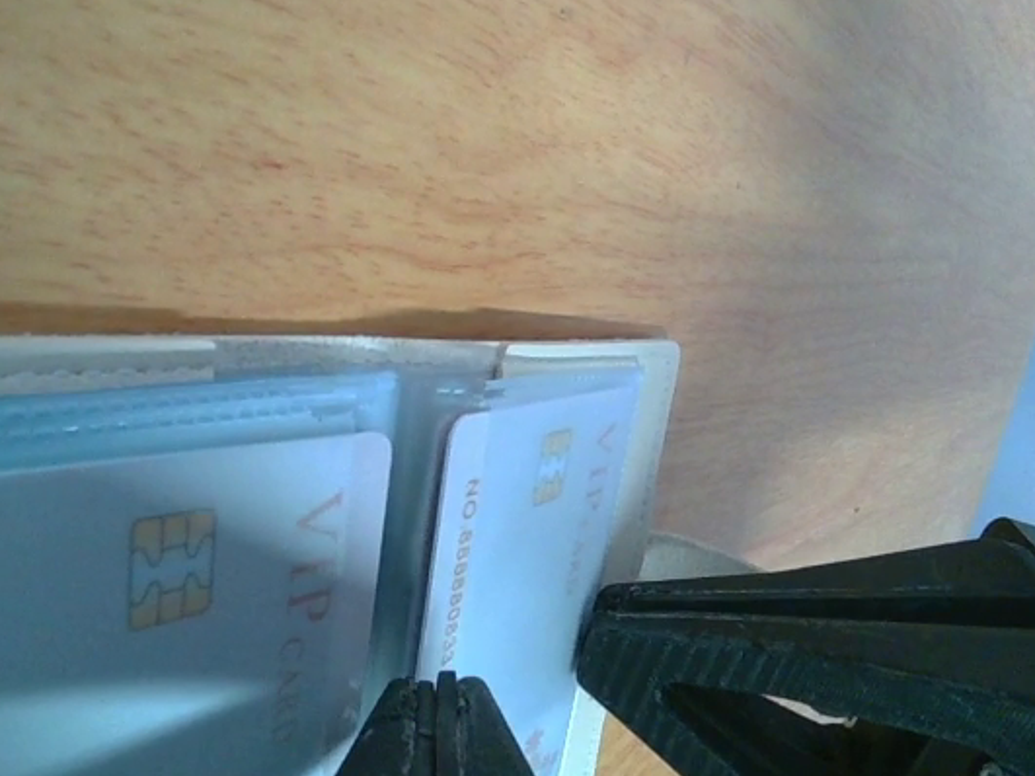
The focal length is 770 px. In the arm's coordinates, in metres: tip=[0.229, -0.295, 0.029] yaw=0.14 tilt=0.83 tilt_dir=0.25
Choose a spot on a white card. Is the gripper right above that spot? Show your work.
White card: pixel (96, 661)
Spot straight below the gripper: (380, 684)
Offset right in the picture ≈ -0.035 m
Offset up in the picture ≈ 0.023 m
Picture right, in the arm's axes = (cos(yaw), sin(yaw)) = (cos(0.14), sin(0.14)) = (0.990, 0.140)
Picture up, in the arm's axes = (-sin(yaw), cos(yaw)) = (-0.140, 0.990)
Move = offset right × picture right + offset up × picture up = -0.035 × (0.990, 0.140) + 0.023 × (-0.140, 0.990) = (-0.038, 0.018) m
Goal = tip + move = (0.229, -0.295) + (-0.038, 0.018) = (0.191, -0.277) m
Length of the move = √((-0.038)² + 0.018²) = 0.042 m
Lined up (within 0.02 m)? 0.042 ≥ 0.02, so no
